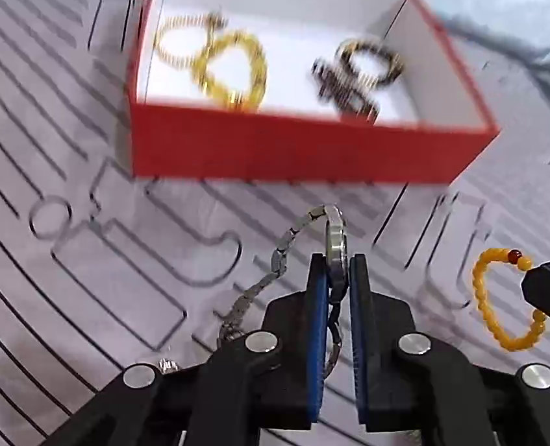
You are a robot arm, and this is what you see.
From the camera, how far is the surface at (239,432)?
Answer: roughly 6.2 centimeters
delta depth the surface at (111,277) vs the surface at (167,399)?
Answer: roughly 12.0 centimeters
What's the depth of the surface at (357,236) in this frame?
Answer: roughly 24.4 centimeters
So how far is the surface at (190,314) from the surface at (365,366)?
Answer: roughly 13.8 centimeters
Depth to the surface at (343,76), please.
Answer: roughly 30.3 centimeters
Depth-wise, the surface at (365,366) or the surface at (190,314): which comes first?
Answer: the surface at (365,366)
Estimate the true distance between the surface at (343,76) and the surface at (239,432).
Answer: roughly 29.3 centimeters
